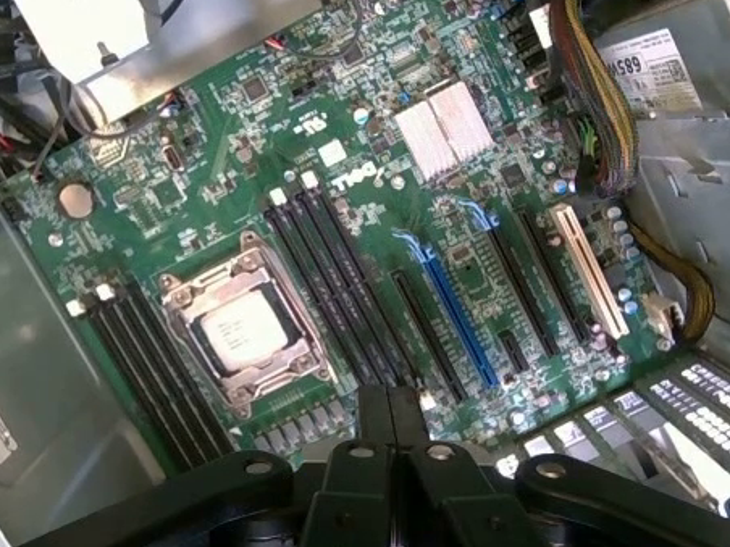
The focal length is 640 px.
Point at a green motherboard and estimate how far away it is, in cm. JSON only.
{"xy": [323, 228], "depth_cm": 37.2}
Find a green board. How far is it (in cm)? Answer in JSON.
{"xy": [273, 120], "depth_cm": 36.6}
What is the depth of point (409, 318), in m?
0.382
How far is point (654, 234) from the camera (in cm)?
36.3
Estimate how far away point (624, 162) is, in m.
0.288
